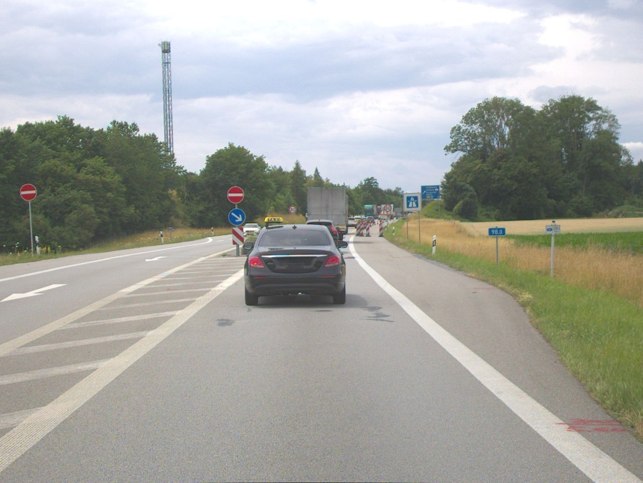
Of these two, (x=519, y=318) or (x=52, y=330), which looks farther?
(x=519, y=318)

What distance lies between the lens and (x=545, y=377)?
527 inches

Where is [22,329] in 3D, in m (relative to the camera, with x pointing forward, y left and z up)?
(19.11, 4.16, -1.22)

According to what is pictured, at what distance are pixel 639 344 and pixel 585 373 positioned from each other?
73.1 inches

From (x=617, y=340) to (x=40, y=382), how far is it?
672cm

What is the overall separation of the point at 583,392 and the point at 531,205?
31.7 metres

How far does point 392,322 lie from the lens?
20.5 m

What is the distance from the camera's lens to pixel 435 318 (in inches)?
828

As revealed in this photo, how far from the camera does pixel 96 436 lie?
9612 mm

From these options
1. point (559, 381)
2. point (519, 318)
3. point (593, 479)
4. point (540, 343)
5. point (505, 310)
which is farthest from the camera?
point (505, 310)

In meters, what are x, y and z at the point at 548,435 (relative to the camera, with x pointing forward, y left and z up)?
(9.82, -1.61, -1.37)

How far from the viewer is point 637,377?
37.8 ft

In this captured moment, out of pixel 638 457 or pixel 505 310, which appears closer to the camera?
pixel 638 457

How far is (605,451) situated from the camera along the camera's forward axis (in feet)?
29.8

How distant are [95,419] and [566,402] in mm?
3945

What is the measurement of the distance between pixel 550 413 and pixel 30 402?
4.26 meters

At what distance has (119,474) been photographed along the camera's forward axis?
27.0 ft

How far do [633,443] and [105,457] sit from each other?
141 inches

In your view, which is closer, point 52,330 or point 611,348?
point 611,348

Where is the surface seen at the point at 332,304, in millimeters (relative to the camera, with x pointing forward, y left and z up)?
(24544, -198, -1107)

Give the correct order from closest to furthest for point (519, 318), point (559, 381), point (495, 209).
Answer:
point (559, 381), point (519, 318), point (495, 209)

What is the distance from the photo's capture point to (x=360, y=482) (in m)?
8.02

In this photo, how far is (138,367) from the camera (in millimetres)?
14322
